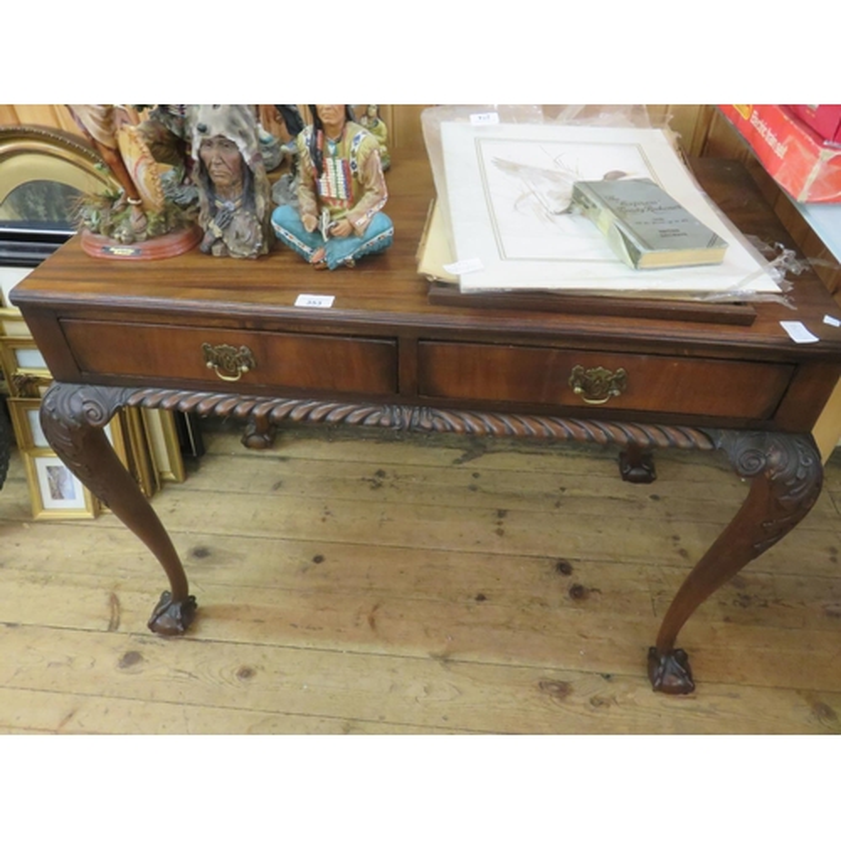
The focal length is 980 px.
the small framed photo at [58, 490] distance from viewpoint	2084 mm
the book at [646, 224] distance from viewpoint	1326 mm
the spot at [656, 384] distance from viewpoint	1344 mm
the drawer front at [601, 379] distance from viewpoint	1345 mm
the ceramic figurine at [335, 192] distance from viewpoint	1362 mm
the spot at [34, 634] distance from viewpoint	1859 mm
